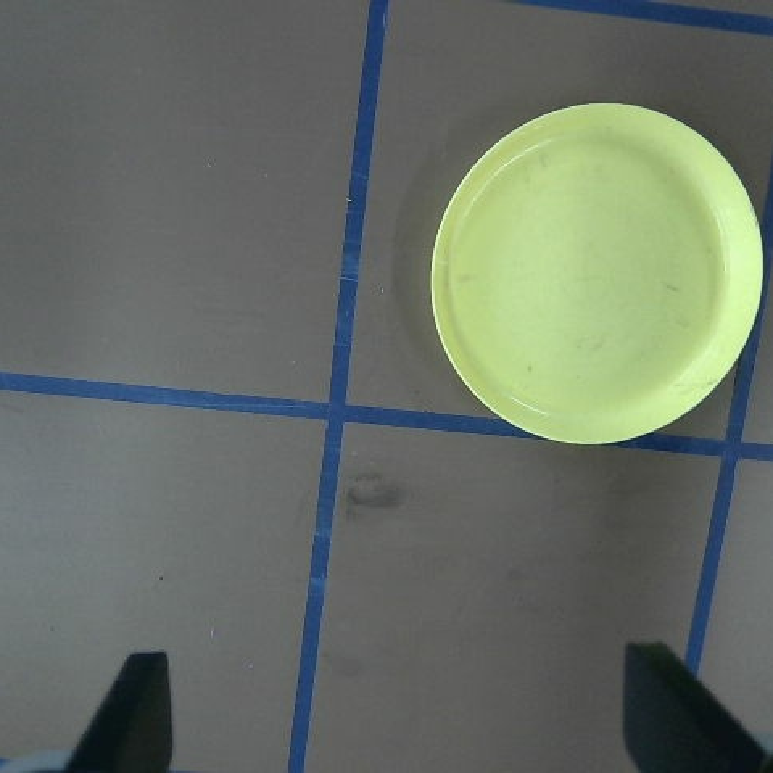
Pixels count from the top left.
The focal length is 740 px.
Quick one: is the round yellow plate at (598, 256) under 10 cm wide?
Answer:
no
